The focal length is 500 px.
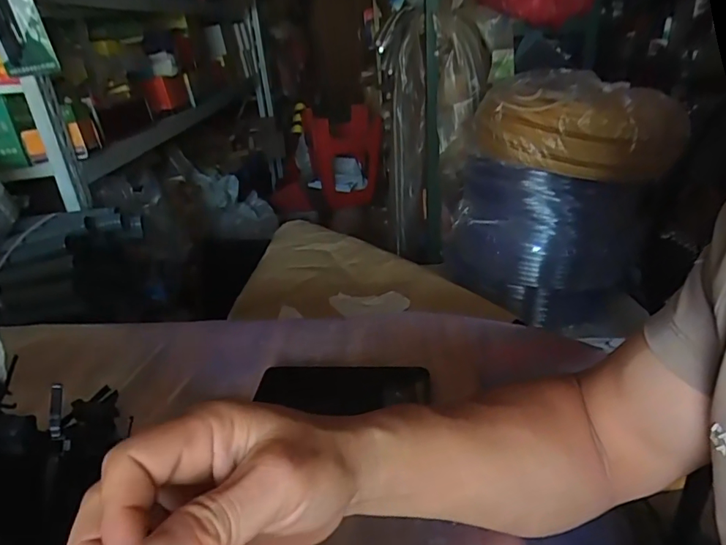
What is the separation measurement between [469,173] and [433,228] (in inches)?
18.32

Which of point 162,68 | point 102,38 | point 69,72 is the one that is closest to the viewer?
point 69,72

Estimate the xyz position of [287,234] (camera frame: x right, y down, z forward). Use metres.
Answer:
(-0.185, -0.095, 1.222)

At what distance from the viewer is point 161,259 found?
1.229 meters

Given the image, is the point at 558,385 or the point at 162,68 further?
the point at 162,68

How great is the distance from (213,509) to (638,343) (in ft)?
0.872

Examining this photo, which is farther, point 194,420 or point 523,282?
point 523,282

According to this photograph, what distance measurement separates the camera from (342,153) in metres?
2.721

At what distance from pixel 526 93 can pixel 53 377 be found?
83.5 centimetres

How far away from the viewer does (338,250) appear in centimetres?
122.4

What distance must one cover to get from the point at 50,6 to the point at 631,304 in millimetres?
1247

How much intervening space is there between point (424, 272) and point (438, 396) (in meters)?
0.640

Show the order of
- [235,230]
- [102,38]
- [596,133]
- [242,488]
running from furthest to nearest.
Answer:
[235,230], [102,38], [596,133], [242,488]

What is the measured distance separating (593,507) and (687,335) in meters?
0.134

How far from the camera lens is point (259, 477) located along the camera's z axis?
19.7cm

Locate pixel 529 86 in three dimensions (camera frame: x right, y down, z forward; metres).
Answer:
(0.305, -0.341, 0.906)

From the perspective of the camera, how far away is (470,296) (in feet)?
3.290

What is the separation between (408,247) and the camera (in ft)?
4.837

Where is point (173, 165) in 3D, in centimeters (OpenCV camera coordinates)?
(-55.4, -31.3, 144.4)

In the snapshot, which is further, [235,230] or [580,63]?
[235,230]

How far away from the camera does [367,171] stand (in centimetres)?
283.8

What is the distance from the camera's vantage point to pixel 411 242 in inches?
57.85

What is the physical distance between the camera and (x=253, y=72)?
7.220 feet
